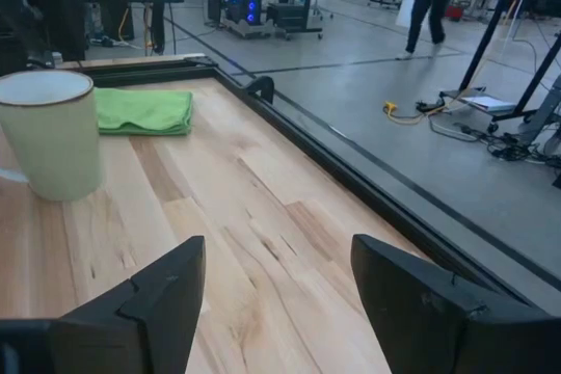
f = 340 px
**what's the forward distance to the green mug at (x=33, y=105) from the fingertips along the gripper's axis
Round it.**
21cm.

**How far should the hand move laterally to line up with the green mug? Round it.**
20cm to the left.

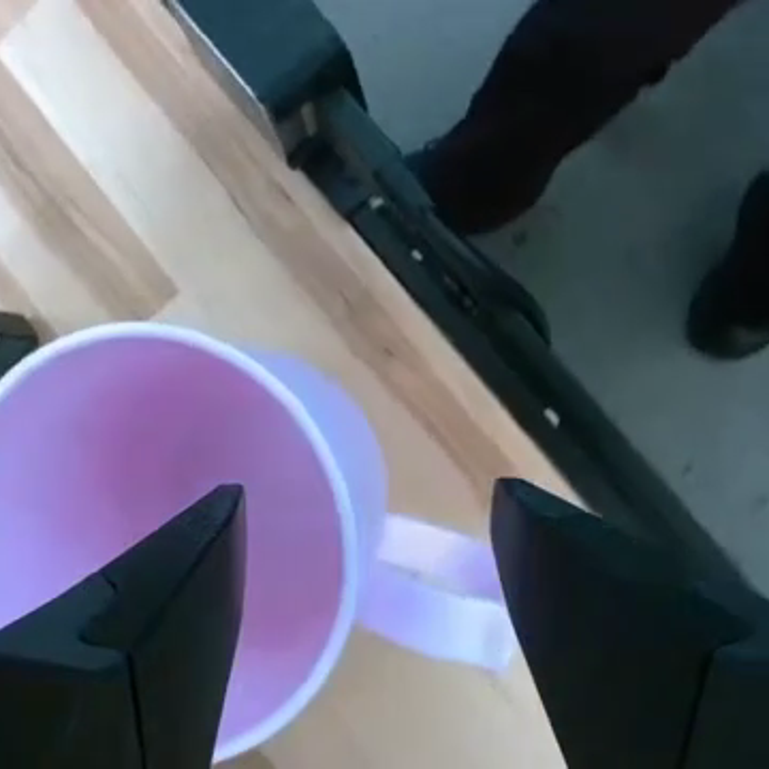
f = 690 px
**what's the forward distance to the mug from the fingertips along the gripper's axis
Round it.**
7cm.

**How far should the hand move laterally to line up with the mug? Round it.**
5cm to the left.

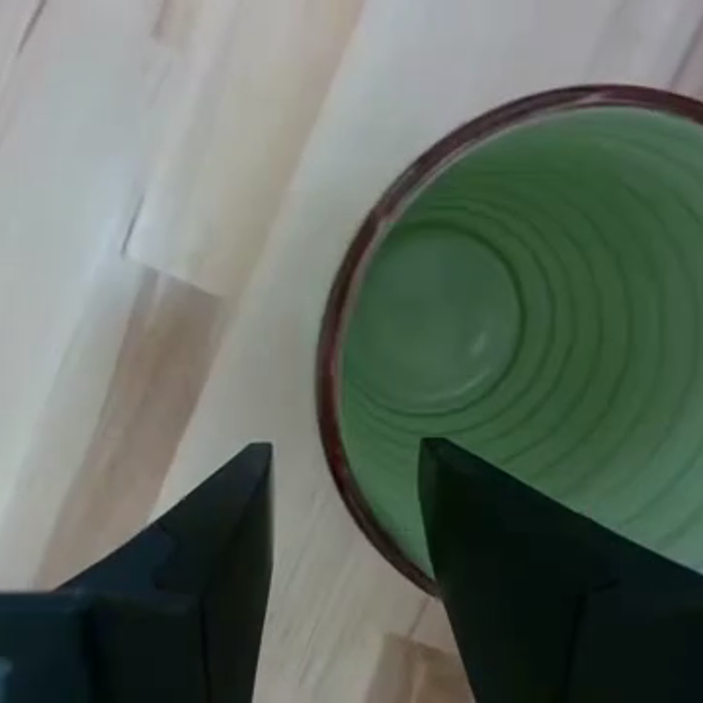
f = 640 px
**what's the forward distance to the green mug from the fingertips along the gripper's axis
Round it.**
6cm.

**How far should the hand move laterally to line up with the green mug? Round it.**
7cm to the right.

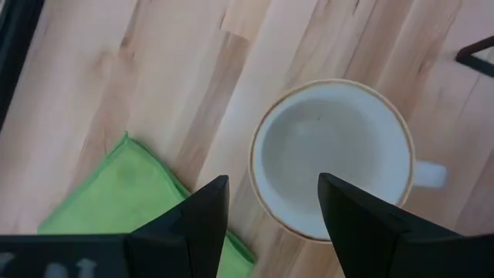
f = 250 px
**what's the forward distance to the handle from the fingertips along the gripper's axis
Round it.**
13cm.

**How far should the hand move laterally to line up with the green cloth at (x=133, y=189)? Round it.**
13cm to the left.

